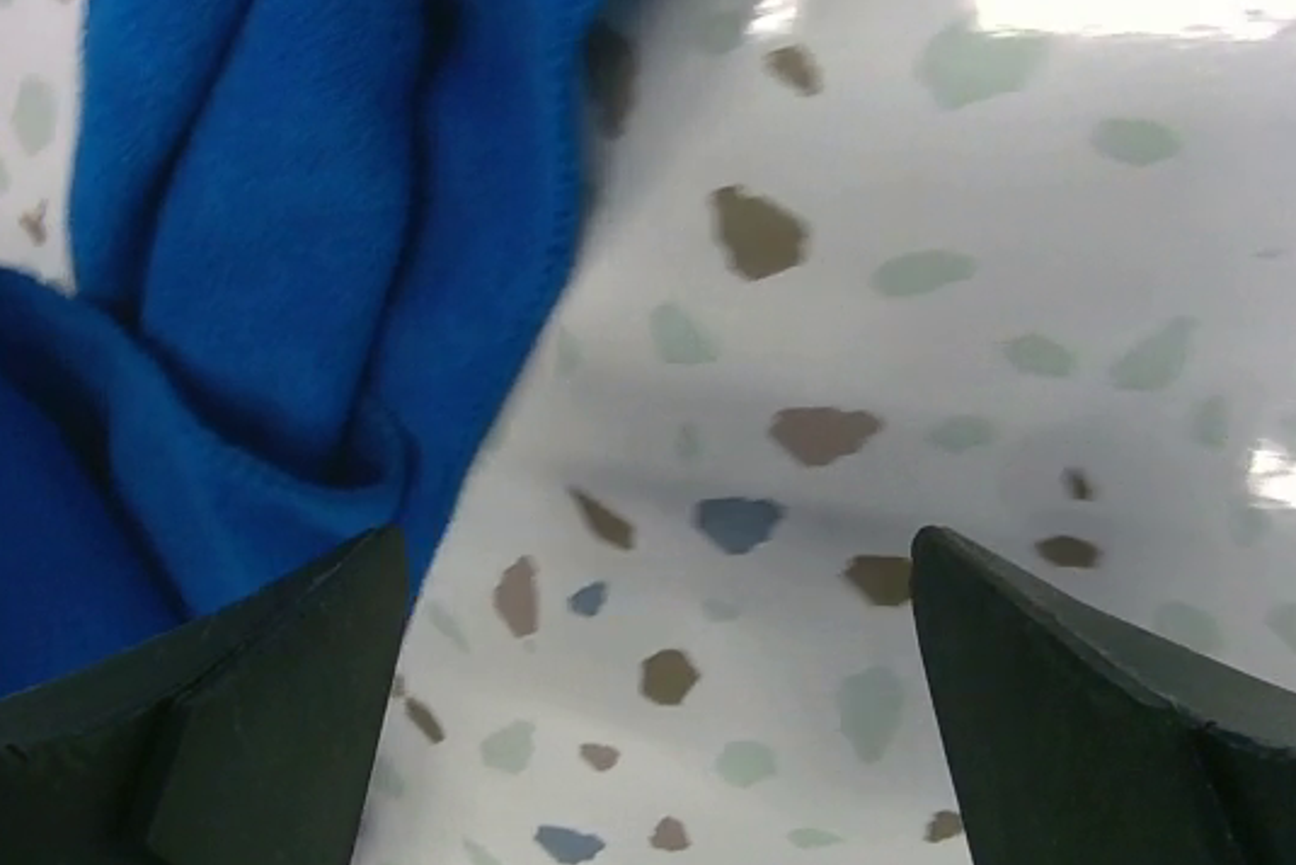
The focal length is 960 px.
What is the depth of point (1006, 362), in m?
0.16
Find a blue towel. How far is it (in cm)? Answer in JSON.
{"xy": [325, 185], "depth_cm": 17.4}
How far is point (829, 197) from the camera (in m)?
0.17
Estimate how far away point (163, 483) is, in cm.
20.1
